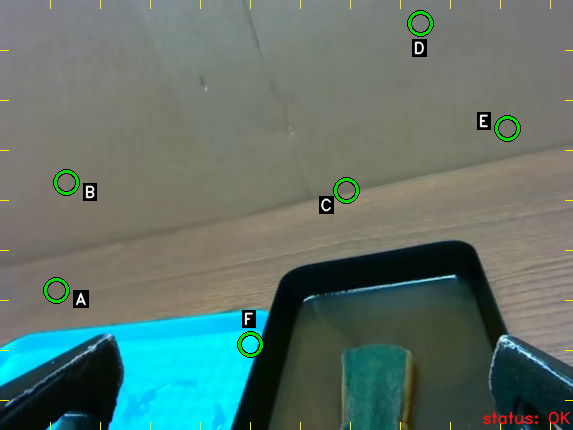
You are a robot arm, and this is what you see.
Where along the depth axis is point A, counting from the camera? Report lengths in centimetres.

I'd estimate 66.6 cm.

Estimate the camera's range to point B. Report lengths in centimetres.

It's about 73.6 cm away.

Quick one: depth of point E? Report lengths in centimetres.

The camera is 54.1 cm from point E.

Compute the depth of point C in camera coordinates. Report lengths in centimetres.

Its depth is about 64.0 cm.

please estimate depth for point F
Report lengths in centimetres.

I'd say 38.1 cm.

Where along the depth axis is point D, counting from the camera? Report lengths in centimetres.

It's 49.6 cm away.

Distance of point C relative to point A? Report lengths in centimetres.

It comes to 51.5 cm.

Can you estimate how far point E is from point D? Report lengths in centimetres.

approx 19.7 cm

